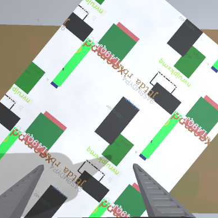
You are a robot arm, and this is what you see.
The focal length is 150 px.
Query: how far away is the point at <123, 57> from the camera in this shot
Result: 16.7cm
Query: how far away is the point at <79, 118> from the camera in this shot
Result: 16.4cm
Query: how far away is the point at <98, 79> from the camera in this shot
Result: 16.5cm
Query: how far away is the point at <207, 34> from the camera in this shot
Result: 17.6cm
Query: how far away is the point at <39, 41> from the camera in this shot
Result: 15.9cm
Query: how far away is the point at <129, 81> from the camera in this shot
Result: 16.8cm
